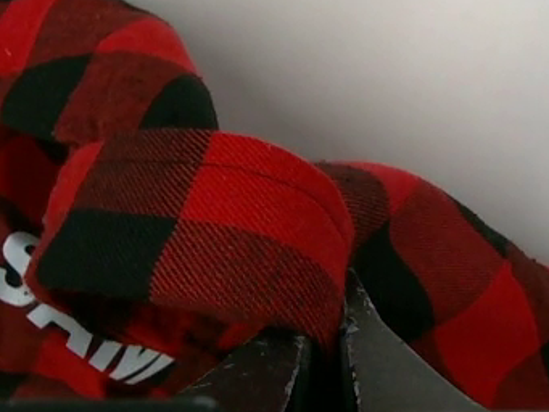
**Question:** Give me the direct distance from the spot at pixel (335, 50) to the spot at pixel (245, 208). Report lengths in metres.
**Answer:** 0.256

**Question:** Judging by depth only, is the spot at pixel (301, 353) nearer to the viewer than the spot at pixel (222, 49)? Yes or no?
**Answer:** Yes.

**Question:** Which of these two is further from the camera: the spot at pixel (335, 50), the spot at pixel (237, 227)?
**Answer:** spot at pixel (335, 50)

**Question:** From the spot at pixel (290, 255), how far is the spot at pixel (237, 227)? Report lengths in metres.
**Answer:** 0.010

